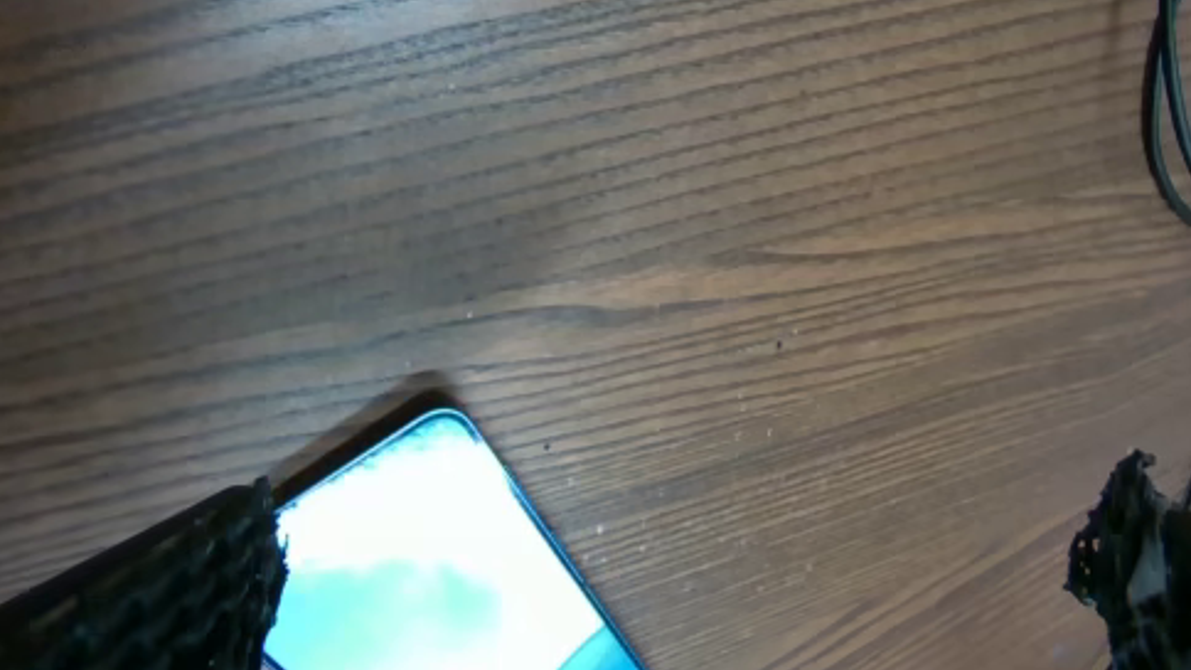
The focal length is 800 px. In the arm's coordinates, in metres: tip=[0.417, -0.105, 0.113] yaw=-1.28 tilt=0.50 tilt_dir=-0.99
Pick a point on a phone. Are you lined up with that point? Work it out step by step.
Phone: at (439, 597)
Spot straight below the gripper: (434, 249)
Gap right in the picture: about -0.007 m
Gap up in the picture: about -0.098 m
Picture right, in the arm's axes = (cos(yaw), sin(yaw)) = (cos(-1.28), sin(-1.28)) = (0.287, -0.958)
Picture up, in the arm's axes = (-sin(yaw), cos(yaw)) = (0.958, 0.287)
Move = gap right * picture right + gap up * picture up = -0.007 * (0.287, -0.958) + (-0.098) * (0.958, 0.287) = (-0.096, -0.021) m
Target = tip + move = (0.417, -0.105) + (-0.096, -0.021) = (0.321, -0.126) m
Length of the move = sqrt((-0.096)^2 + (-0.021)^2) = 0.098 m
Lined up (within 0.02 m)? 0.098 >= 0.02, so no
